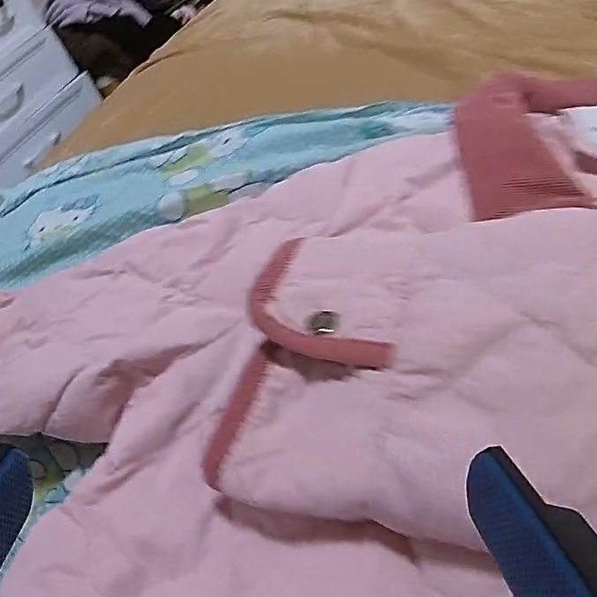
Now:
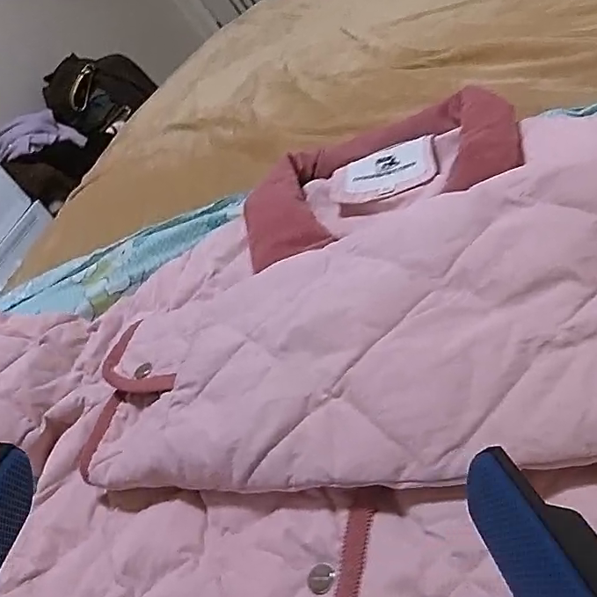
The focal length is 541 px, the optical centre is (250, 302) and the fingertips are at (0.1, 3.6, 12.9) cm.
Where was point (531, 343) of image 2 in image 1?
out of view
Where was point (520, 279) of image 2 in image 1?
out of view
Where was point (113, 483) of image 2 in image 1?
[276, 503]
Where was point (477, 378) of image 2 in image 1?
out of view
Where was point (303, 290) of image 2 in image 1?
out of view
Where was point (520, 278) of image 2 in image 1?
out of view
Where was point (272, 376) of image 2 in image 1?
[588, 395]
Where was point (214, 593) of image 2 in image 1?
out of view
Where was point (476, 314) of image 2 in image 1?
out of view
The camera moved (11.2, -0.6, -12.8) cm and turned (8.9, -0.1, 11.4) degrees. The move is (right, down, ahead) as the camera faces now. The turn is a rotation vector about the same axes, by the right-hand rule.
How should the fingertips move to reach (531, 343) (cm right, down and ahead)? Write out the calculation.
Match in image 1: out of view, so can't triangulate
Estimated depth ~ 20.6 cm
Right of the camera ~ 11.9 cm
Down from the camera ~ 1.7 cm
From the fingertips = (right, down, depth) - fingertips = (11.9, 1.7, 20.6) - (0.1, 3.6, 12.9) = (11.8, -1.9, 7.7) cm
If I closed now, would that point be between the fingertips? no
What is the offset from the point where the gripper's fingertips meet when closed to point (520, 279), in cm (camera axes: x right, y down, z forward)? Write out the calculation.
Match in image 1: out of view, so can't triangulate
Estimated depth ~ 22.7 cm
Right of the camera ~ 12.5 cm
Down from the camera ~ -1.1 cm
From the fingertips = (right, down, depth) - fingertips = (12.5, -1.1, 22.7) - (0.1, 3.6, 12.9) = (12.4, -4.7, 9.8) cm
If I closed now, would that point be between the fingertips? no
